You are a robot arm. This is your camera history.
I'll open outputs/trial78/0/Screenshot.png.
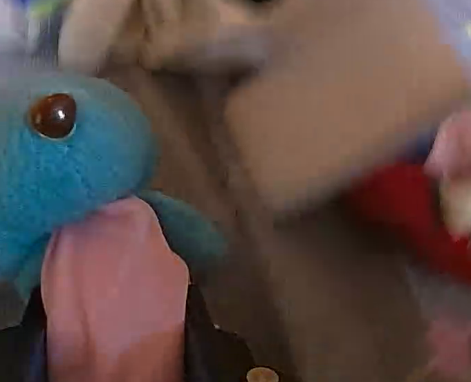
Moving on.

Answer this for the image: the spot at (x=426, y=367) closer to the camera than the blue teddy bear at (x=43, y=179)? no
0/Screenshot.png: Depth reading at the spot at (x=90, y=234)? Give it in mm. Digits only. 96
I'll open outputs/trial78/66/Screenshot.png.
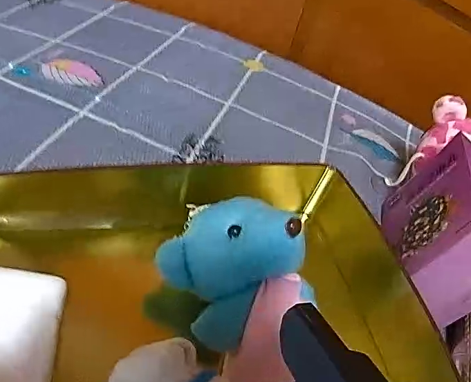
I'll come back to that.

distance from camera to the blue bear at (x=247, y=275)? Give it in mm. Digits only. 215
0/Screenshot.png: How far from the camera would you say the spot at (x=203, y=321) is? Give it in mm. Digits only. 98
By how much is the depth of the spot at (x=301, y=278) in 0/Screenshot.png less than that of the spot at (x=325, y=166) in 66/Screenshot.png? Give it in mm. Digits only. 144
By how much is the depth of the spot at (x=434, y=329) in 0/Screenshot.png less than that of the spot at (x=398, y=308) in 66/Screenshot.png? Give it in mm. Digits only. 91
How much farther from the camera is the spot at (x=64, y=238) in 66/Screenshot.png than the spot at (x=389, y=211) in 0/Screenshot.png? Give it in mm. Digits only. 77
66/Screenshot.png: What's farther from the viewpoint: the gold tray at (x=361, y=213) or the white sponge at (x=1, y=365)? gold tray
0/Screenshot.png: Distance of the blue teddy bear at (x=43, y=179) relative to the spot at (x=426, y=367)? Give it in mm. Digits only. 157
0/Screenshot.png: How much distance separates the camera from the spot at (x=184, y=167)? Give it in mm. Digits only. 171
